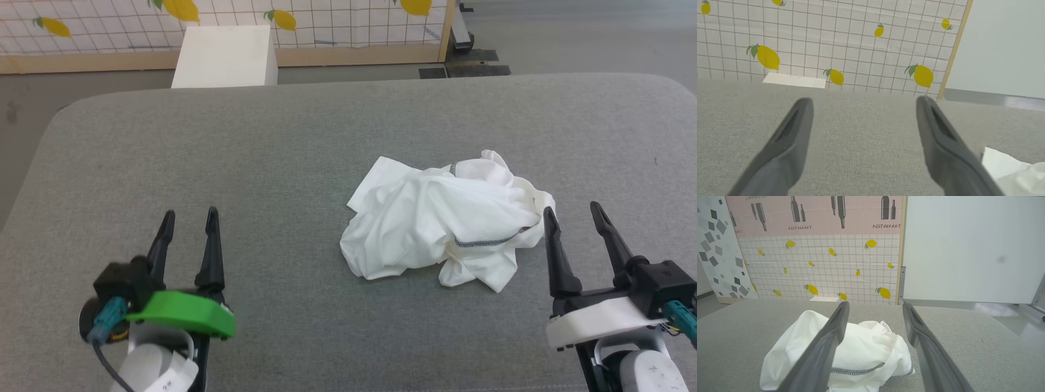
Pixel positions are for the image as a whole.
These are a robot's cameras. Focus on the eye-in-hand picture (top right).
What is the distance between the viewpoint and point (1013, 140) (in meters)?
0.424

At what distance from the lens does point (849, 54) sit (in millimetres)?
961

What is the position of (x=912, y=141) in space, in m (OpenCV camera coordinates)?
(0.056, 0.060, 0.372)

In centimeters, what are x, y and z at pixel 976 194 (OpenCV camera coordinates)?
(2.8, 2.6, 7.3)

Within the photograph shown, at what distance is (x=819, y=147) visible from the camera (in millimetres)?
326

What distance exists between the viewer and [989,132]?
43.1 centimetres

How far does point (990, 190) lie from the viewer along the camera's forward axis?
0.073 metres

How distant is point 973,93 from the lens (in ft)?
4.259

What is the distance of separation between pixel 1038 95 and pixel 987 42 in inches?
17.20

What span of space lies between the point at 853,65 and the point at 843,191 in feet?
2.440

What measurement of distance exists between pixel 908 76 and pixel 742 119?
0.760m

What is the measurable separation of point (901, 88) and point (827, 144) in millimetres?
746

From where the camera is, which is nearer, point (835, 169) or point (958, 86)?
point (835, 169)

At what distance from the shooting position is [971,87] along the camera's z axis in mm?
1277

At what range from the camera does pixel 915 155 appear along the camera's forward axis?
345 millimetres

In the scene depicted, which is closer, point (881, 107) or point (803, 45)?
point (881, 107)

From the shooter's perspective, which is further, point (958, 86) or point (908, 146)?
point (958, 86)
